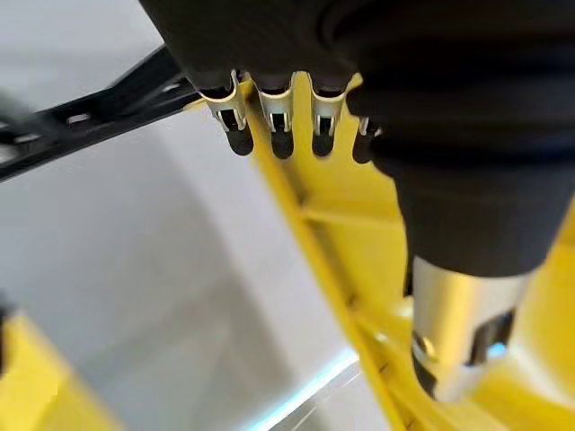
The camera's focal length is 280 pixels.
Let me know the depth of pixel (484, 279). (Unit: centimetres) Looks like 6.9cm.
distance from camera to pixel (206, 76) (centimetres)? Pixel (206, 76) sits about 10.4cm away.
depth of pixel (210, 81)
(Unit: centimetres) Somewhere near 10.9cm.
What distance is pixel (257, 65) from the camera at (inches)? Estimated at 2.9in.
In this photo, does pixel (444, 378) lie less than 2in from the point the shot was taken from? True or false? False
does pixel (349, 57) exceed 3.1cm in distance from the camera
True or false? True
